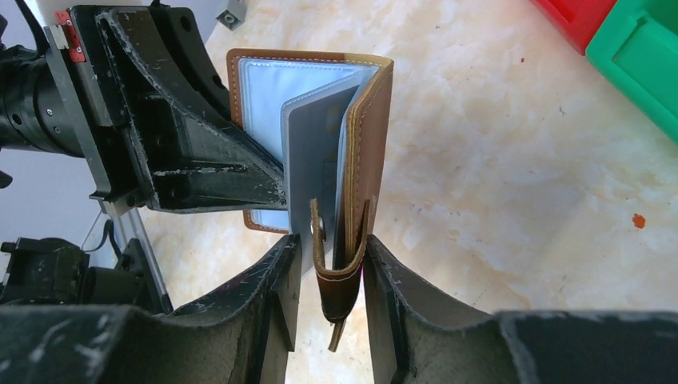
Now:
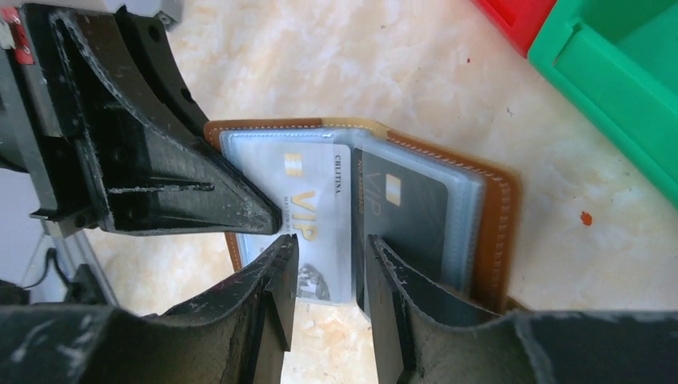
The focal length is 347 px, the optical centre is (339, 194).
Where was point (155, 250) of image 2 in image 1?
[200, 229]
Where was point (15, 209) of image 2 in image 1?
[82, 184]
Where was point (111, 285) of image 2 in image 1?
[157, 259]
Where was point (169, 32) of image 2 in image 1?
[231, 31]
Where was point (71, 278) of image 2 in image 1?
[122, 250]
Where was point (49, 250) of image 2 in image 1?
[107, 222]
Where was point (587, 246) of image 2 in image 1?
[637, 248]
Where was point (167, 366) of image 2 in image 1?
on the gripper
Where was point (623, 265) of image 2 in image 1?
out of view
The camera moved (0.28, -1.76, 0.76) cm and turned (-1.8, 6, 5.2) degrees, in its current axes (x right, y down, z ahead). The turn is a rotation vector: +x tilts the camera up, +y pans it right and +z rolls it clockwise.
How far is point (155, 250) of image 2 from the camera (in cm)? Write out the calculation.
In image 1: (200, 229)
Lens distortion: small
Corrected for the turn = (200, 229) rotated by (1.8, -6, -5.2) degrees = (160, 234)
Parallax in y = 234 - 250 = -16 px
Pixels from centre = 234 - 194 = 40 px
Depth = (focal length * move down - pixels from centre * move ahead) / parallax = (347 * (-1.76) - 40 * 0.76) / (-16) = (-610.72 - 30.4) / (-16) = -641.12 / (-16) = 40.1 cm
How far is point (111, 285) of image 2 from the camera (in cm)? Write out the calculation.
In image 1: (157, 259)
Lens distortion: small
Corrected for the turn = (157, 259) rotated by (1.8, -6, -5.2) degrees = (116, 270)
Parallax in y = 270 - 285 = -15 px
Pixels from centre = 270 - 194 = 76 px
Depth = (focal length * move down - pixels from centre * move ahead) / parallax = (347 * (-1.76) - 76 * 0.76) / (-15) = (-610.72 - 57.76) / (-15) = -668.48 / (-15) = 44.6 cm
